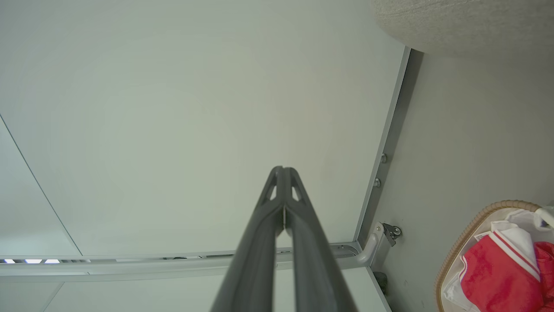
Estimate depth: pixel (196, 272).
785 millimeters.
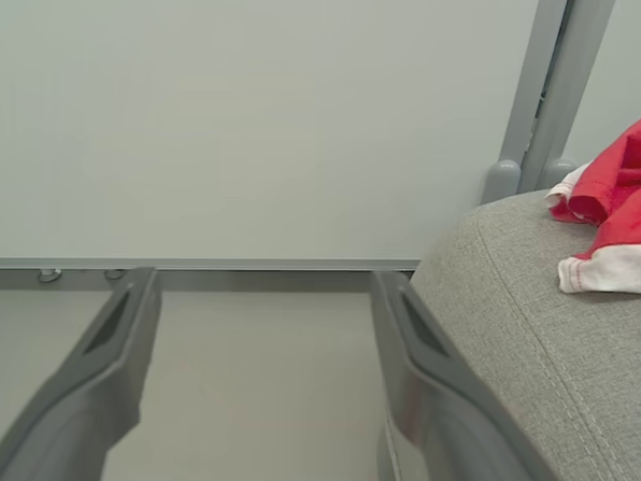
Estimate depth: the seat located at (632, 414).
267 millimeters.
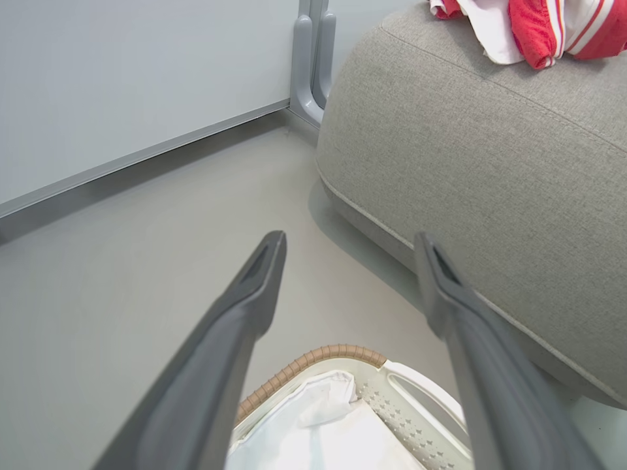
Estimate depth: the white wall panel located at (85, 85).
412 millimeters.
